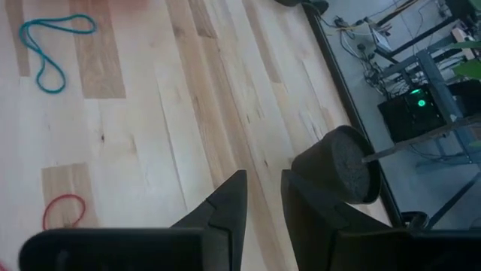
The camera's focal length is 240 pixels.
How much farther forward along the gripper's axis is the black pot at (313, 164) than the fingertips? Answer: 23.8 cm
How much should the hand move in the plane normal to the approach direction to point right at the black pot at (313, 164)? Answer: right by 9.7 cm / down by 11.3 cm
